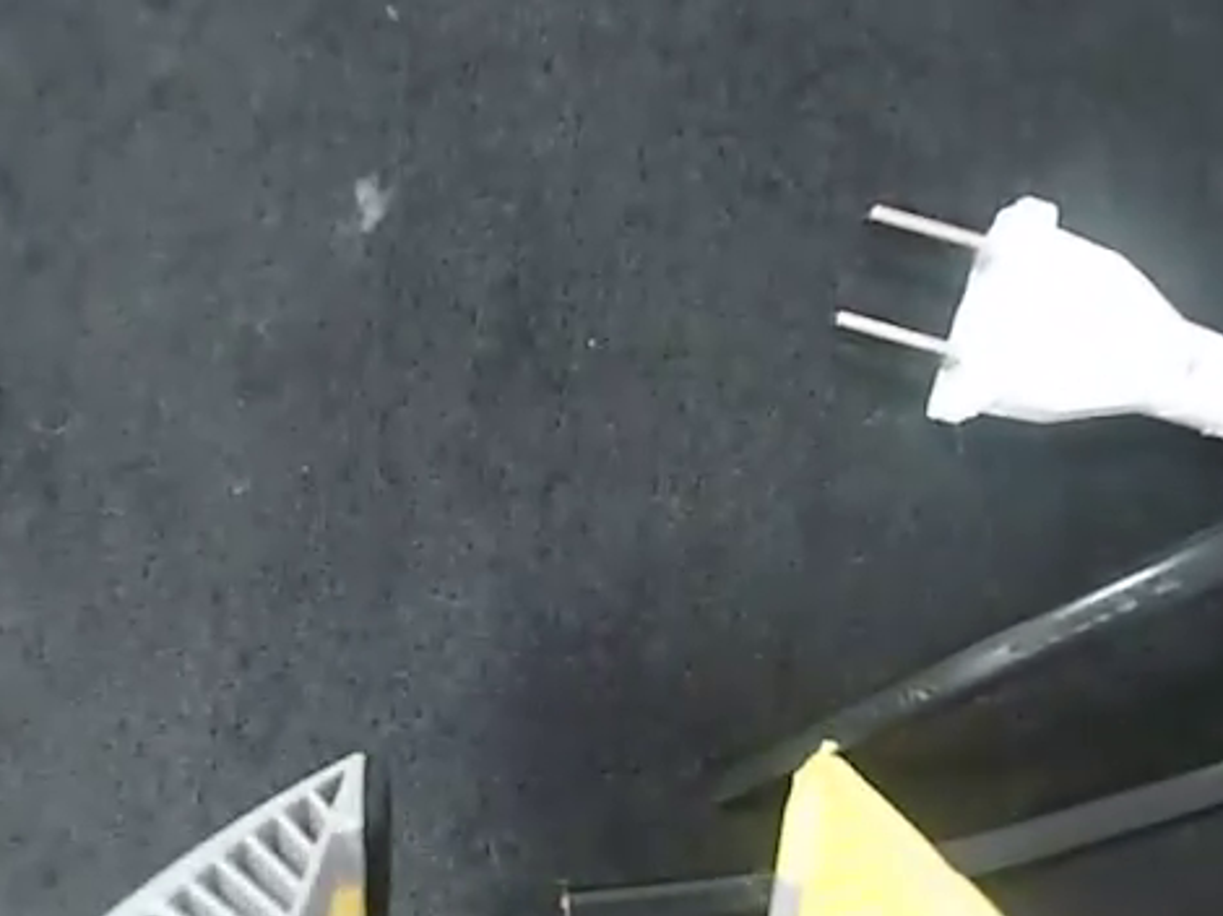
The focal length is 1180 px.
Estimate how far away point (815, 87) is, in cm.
14.4
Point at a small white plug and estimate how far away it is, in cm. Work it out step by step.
Position in the image: (1065, 336)
Endpoints: (1062, 422), (1079, 238)
Size in the image = √((1079 − 1062)² + (422 − 238)²) = 185 px
Actual size ≈ 2.0 cm
Distance = focal length × actual size / size in the image = 1180 × 2.0 / 185 = 12.8 cm
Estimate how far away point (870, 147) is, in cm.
14.3
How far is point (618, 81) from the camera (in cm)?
14.7
